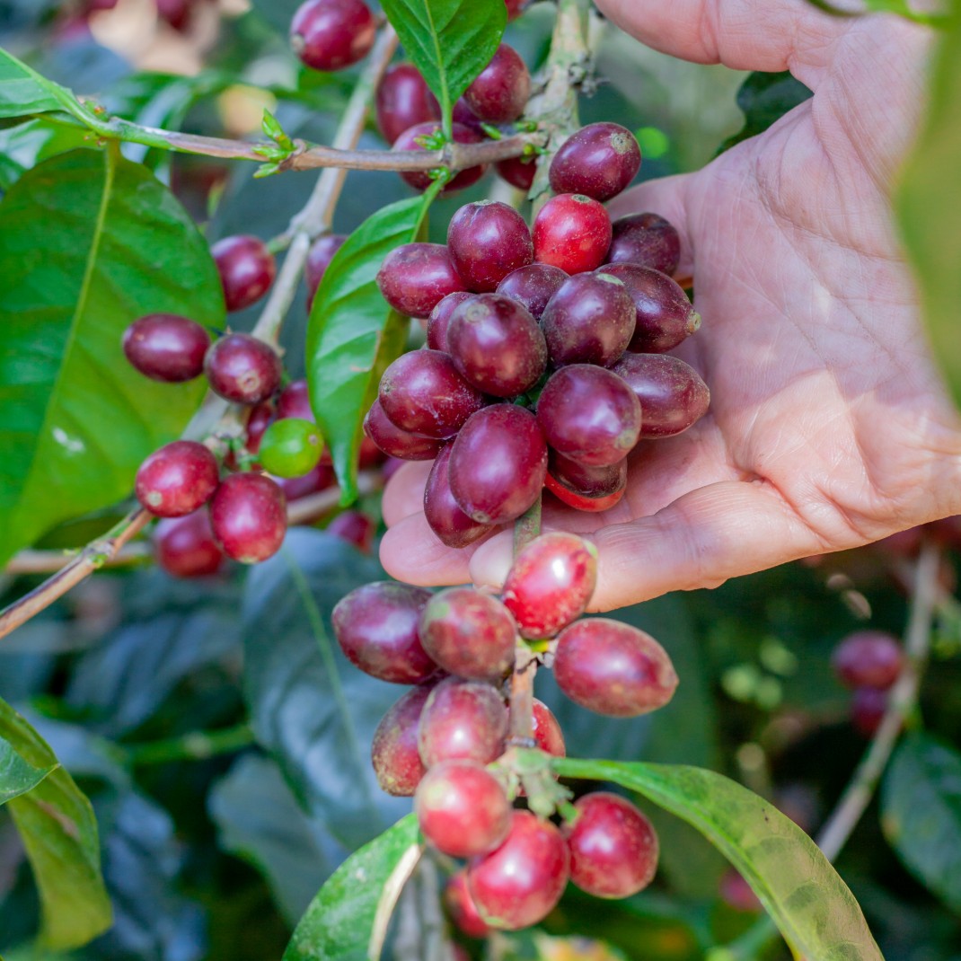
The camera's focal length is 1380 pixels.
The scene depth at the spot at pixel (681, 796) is 18.6 cm.
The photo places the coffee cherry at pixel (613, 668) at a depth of 18.9 cm.
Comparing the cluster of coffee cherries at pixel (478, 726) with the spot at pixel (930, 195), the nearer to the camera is the spot at pixel (930, 195).
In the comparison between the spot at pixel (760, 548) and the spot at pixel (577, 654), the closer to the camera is the spot at pixel (577, 654).
